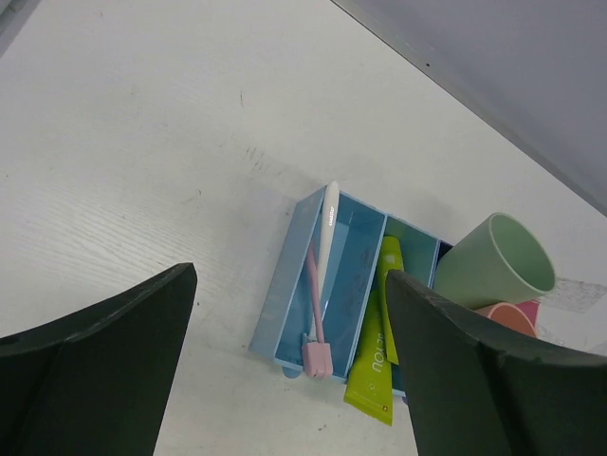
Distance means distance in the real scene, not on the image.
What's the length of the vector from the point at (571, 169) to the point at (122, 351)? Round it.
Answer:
About 79 centimetres
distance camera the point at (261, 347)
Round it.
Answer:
About 34 centimetres
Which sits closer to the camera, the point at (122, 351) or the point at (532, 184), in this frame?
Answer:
The point at (122, 351)
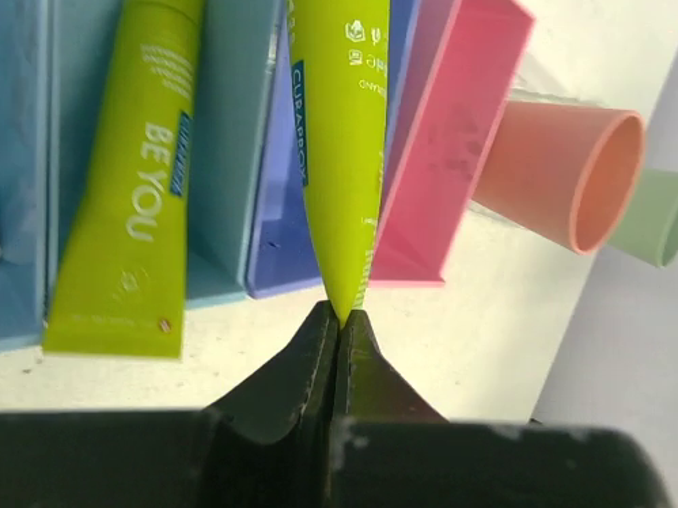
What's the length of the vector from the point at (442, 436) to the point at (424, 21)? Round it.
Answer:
About 26 centimetres
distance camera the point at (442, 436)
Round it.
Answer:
About 3 centimetres
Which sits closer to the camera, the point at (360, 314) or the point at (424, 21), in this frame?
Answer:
The point at (360, 314)
